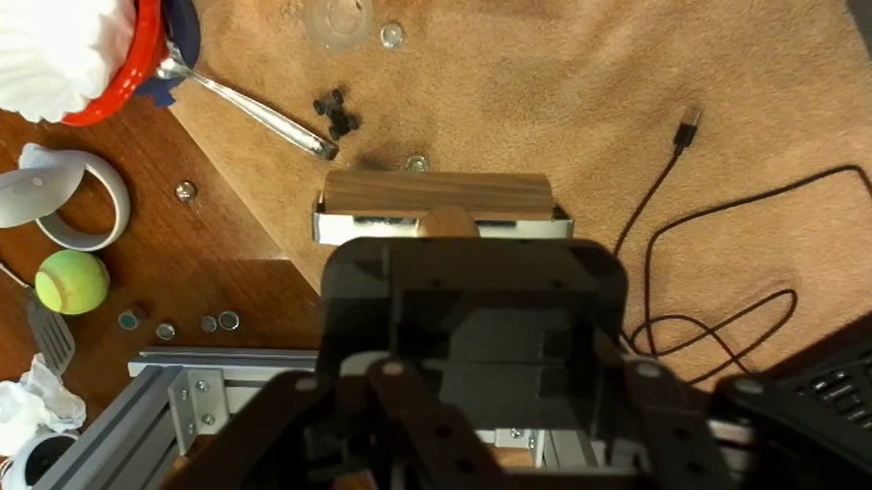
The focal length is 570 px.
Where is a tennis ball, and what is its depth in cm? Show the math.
Location: (72, 280)
Edges: (65, 314), (78, 252)
Apparent size = √((78 − 65)² + (314 − 252)²) = 63 px
Physical size ≈ 6.0 cm
Distance = focal length × physical size / apparent size = 570 × 6.0 / 63 = 54.3 cm
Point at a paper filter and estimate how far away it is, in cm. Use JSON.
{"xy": [34, 58], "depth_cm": 43.9}
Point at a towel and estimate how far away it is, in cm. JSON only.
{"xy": [623, 125], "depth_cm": 48.2}
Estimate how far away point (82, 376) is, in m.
0.633
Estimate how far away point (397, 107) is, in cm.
49.2
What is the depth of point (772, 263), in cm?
51.4
